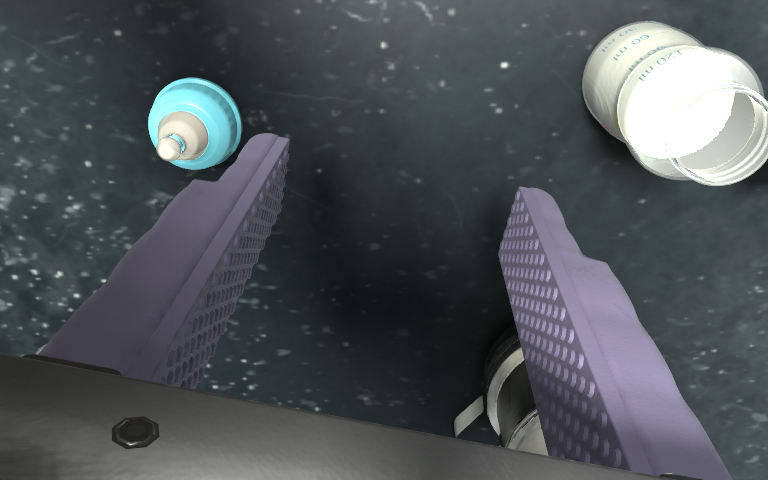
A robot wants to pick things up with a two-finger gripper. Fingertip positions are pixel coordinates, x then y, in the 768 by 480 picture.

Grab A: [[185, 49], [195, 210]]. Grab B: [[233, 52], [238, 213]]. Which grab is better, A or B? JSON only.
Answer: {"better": "A", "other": "misses"}

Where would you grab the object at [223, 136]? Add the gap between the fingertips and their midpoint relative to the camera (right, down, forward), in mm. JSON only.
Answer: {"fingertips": [[146, 84], [233, 173]], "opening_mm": 56, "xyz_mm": [-90, -52, 318]}

